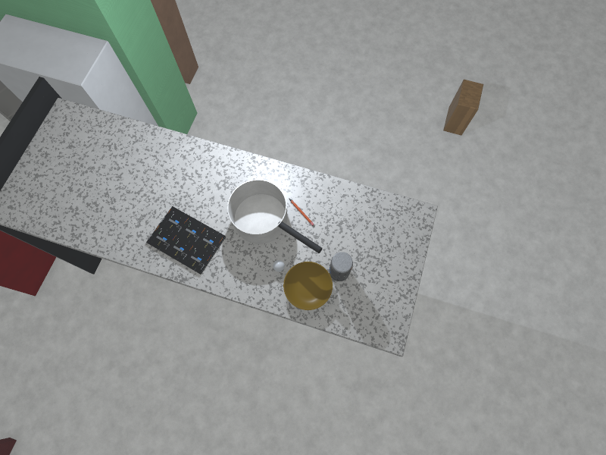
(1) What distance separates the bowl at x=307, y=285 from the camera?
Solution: 1.42 meters
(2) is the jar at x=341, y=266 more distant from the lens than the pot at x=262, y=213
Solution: No
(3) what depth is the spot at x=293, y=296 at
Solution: 1.40 meters
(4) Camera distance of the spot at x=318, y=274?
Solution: 1.43 meters
